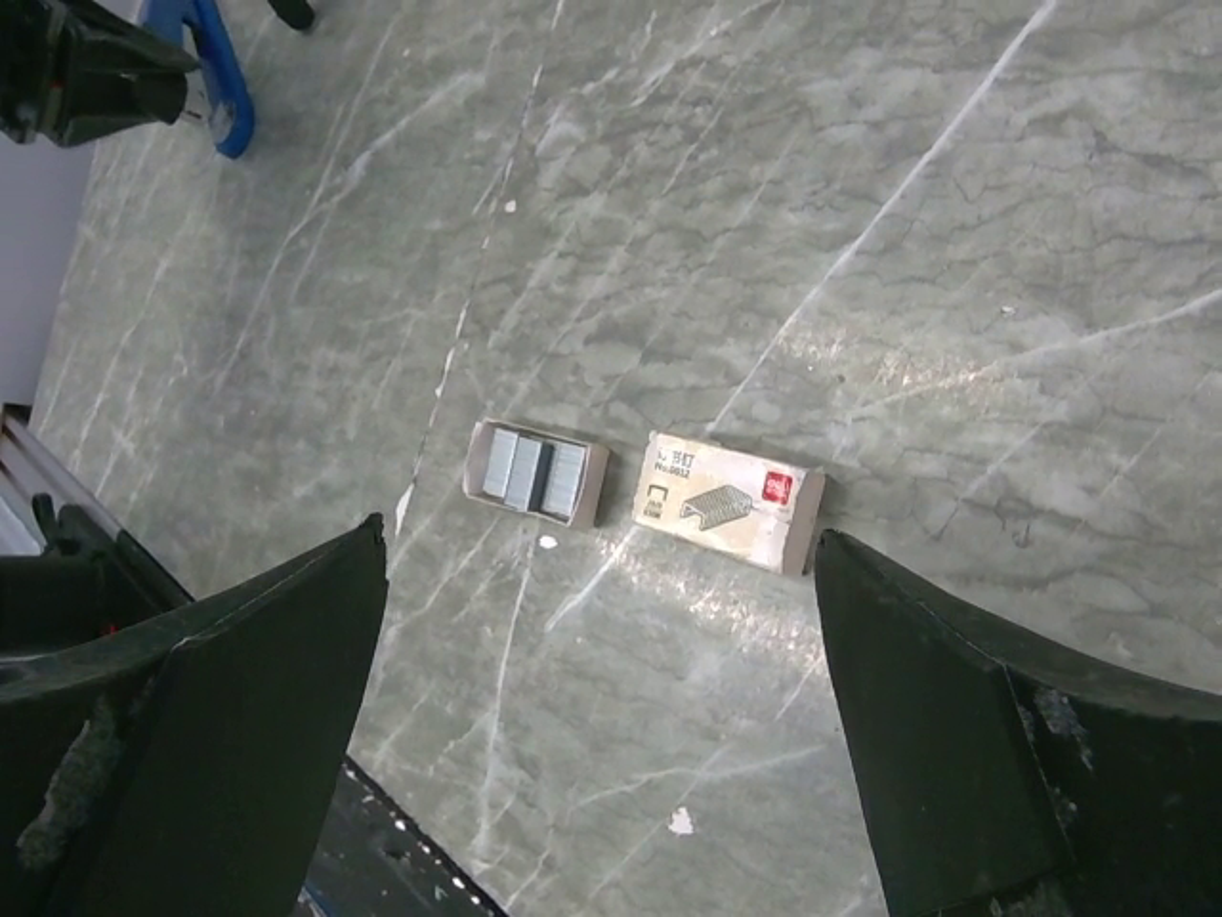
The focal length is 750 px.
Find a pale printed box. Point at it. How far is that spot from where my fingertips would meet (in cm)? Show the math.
Where the fingertips would meet: pixel (597, 548), depth ≈ 14.9 cm
Pale printed box: pixel (732, 501), depth ≈ 22.3 cm
Ahead = object depth - fingertip depth = 22.3 - 14.9 = 7.4 cm
Right of the fingertips ≈ 3.7 cm
Down from the fingertips ≈ -0.5 cm
Straight-line distance = √(ahead² + right² + down²) = √(7.4² + 3.7² + (-0.5)²) = 8.3 cm
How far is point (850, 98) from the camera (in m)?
0.233
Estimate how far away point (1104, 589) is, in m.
0.181
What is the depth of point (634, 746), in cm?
25.2
